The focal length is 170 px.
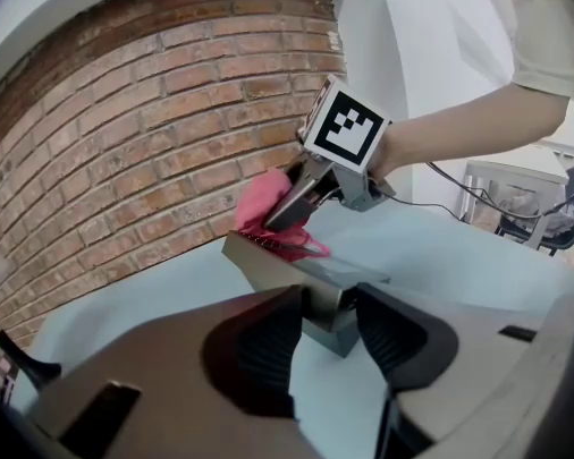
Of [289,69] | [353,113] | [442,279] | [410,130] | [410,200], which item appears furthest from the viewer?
[410,200]

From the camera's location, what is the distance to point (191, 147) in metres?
0.336

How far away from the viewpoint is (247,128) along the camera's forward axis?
355 millimetres

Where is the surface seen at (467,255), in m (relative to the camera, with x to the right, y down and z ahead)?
(0.287, 0.055, 0.187)

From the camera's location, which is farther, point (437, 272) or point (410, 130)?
point (437, 272)

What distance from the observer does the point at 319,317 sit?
104mm

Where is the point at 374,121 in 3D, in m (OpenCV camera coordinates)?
(0.076, -0.095, 0.119)

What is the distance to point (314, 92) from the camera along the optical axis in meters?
0.353

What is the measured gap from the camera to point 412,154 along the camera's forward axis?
0.497ft

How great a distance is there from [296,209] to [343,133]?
0.096 metres

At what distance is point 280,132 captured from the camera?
0.378 m

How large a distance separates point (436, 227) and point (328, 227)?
0.223 metres

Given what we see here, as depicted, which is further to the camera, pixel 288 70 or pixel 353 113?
pixel 288 70

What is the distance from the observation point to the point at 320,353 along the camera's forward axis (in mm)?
175

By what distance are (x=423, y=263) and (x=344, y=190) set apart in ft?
0.617

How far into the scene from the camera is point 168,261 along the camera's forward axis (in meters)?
0.414

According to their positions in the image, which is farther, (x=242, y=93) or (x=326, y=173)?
(x=242, y=93)

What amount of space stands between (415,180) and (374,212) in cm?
16.1

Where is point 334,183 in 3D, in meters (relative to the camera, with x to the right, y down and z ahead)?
(0.052, -0.052, 0.181)

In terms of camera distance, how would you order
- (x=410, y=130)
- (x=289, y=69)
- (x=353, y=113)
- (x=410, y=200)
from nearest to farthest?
(x=353, y=113) → (x=410, y=130) → (x=289, y=69) → (x=410, y=200)

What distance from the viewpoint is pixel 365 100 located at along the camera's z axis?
4.28 inches

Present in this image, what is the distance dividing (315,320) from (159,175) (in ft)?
1.380

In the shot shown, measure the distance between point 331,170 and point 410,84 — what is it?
0.339 meters
